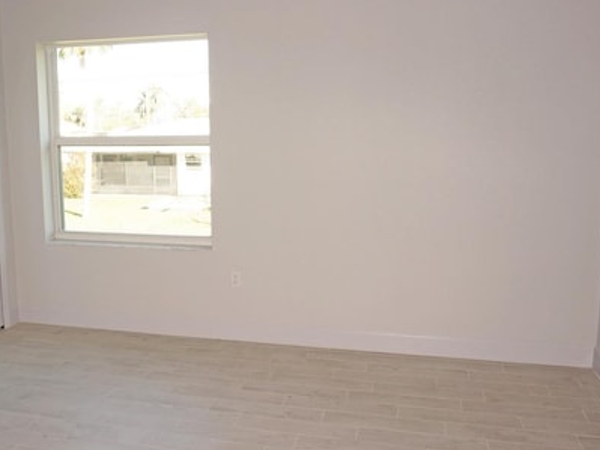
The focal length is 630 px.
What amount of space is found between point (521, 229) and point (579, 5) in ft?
4.24

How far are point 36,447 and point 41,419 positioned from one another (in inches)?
11.5

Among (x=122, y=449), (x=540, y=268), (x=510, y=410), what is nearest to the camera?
(x=122, y=449)

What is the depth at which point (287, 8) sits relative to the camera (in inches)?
157

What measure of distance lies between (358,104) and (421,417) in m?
1.90

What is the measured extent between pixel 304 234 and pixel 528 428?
5.71 ft

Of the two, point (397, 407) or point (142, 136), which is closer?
point (397, 407)

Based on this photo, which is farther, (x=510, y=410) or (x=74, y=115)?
(x=74, y=115)

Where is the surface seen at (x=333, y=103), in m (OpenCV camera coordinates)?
(0.20, -0.77, 4.02)

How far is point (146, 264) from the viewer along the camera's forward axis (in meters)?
4.41

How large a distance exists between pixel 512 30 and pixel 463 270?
1.43 metres

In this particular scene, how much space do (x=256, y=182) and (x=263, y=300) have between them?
0.80m

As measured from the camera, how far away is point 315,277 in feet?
13.8

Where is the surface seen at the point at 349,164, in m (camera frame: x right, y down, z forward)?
(0.31, -0.38, 4.05)

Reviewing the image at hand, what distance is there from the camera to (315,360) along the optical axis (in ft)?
13.1

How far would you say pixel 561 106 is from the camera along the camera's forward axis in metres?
3.80

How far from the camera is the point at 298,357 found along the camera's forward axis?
4041 mm

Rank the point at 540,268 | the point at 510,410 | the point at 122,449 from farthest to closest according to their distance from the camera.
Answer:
the point at 540,268
the point at 510,410
the point at 122,449

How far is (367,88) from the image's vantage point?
3970 millimetres

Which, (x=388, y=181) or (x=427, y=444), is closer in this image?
(x=427, y=444)

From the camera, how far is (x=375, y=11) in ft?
12.8

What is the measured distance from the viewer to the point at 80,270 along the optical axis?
4.50 m

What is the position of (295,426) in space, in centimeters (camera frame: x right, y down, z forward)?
(-3, 99, 310)
